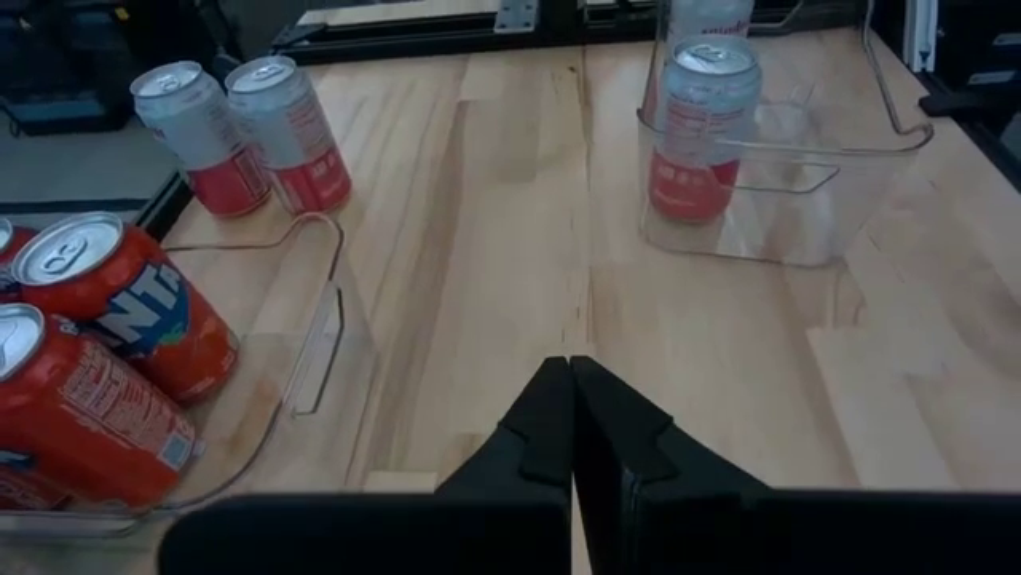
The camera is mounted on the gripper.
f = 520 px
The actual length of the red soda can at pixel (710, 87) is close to 12.5 centimeters.
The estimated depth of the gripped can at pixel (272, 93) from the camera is 38.4 centimeters.
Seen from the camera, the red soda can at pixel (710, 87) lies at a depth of 32.8 centimeters.
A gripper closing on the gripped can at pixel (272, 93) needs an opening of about 5.9 centimeters.
